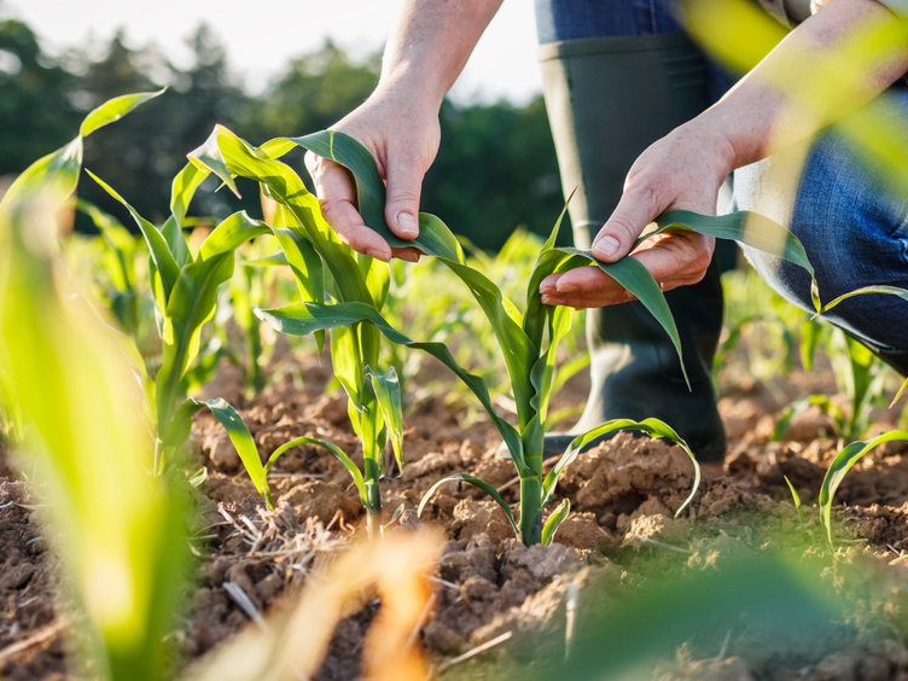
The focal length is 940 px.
**how far is the green leaf located at (366,313) from the green rubber boot located at (598,168) in real life
Tell me briefly.**
About 14.9 inches.

**how far is the small corn sprout located at (517,325) from point (124,504) in real life
Tell me briefly.**
About 11.5 inches.

**how far is point (663,192) from point (444,46) in real life
Tell me briefly.**
About 9.5 inches.

